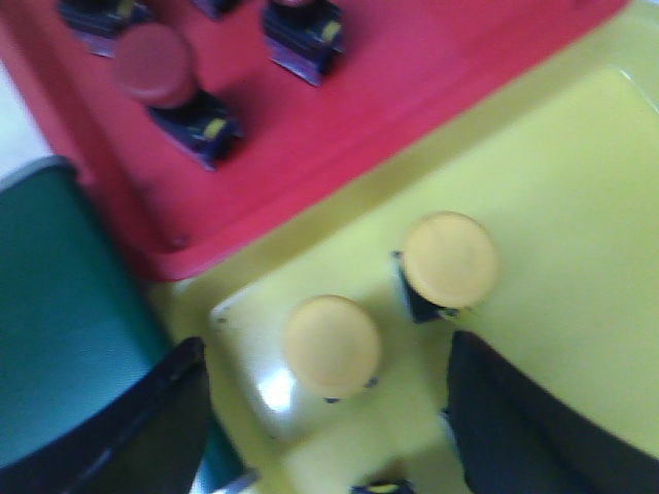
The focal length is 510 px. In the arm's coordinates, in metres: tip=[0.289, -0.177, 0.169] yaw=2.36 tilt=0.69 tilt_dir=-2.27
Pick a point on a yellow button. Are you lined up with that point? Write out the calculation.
Yellow button: pixel (333, 350)
Where the gripper would land if it went straight down: (353, 387)
Error right in the image: about -0.007 m
Error up in the image: about 0.014 m
Image right, in the arm's axes = (cos(yaw), sin(yaw)) = (cos(2.36), sin(2.36)) = (-0.710, 0.704)
Image up, in the arm's axes = (-sin(yaw), cos(yaw)) = (-0.704, -0.710)
Move = error right * image right + error up * image up = -0.007 * (-0.710, 0.704) + 0.014 * (-0.704, -0.710) = (-0.005, -0.015) m
Goal = tip + move = (0.289, -0.177) + (-0.005, -0.015) = (0.284, -0.192) m
Distance to move = sqrt((-0.005)^2 + (-0.015)^2) = 0.016 m
Lined up (within 0.02 m)? 0.016 < 0.02, so yes
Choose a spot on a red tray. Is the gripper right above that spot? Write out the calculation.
Red tray: pixel (422, 59)
Where the gripper would land if it went straight down: (353, 387)
Error right in the image: about 0.046 m
Error up in the image: about 0.192 m
Image right, in the arm's axes = (cos(yaw), sin(yaw)) = (cos(2.36), sin(2.36)) = (-0.710, 0.704)
Image up, in the arm's axes = (-sin(yaw), cos(yaw)) = (-0.704, -0.710)
Move = error right * image right + error up * image up = 0.046 * (-0.710, 0.704) + 0.192 * (-0.704, -0.710) = (-0.168, -0.104) m
Goal = tip + move = (0.289, -0.177) + (-0.168, -0.104) = (0.121, -0.281) m
Distance to move = sqrt((-0.168)^2 + (-0.104)^2) = 0.198 m
Lined up (within 0.02 m)? 0.198 >= 0.02, so no
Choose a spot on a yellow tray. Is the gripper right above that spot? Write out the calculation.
Yellow tray: pixel (552, 162)
Where the gripper would land if it went straight down: (353, 387)
Error right in the image: about 0.114 m
Error up in the image: about 0.124 m
Image right, in the arm's axes = (cos(yaw), sin(yaw)) = (cos(2.36), sin(2.36)) = (-0.710, 0.704)
Image up, in the arm's axes = (-sin(yaw), cos(yaw)) = (-0.704, -0.710)
Move = error right * image right + error up * image up = 0.114 * (-0.710, 0.704) + 0.124 * (-0.704, -0.710) = (-0.168, -0.008) m
Goal = tip + move = (0.289, -0.177) + (-0.168, -0.008) = (0.121, -0.185) m
Distance to move = sqrt((-0.168)^2 + (-0.008)^2) = 0.168 m
Lined up (within 0.02 m)? 0.168 >= 0.02, so no
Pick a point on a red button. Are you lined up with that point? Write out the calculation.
Red button: pixel (154, 64)
Where the gripper would land if it went straight down: (353, 387)
Error right in the image: about -0.082 m
Error up in the image: about 0.137 m
Image right, in the arm's axes = (cos(yaw), sin(yaw)) = (cos(2.36), sin(2.36)) = (-0.710, 0.704)
Image up, in the arm's axes = (-sin(yaw), cos(yaw)) = (-0.704, -0.710)
Move = error right * image right + error up * image up = -0.082 * (-0.710, 0.704) + 0.137 * (-0.704, -0.710) = (-0.038, -0.155) m
Goal = tip + move = (0.289, -0.177) + (-0.038, -0.155) = (0.251, -0.332) m
Distance to move = sqrt((-0.038)^2 + (-0.155)^2) = 0.160 m
Lined up (within 0.02 m)? 0.160 >= 0.02, so no
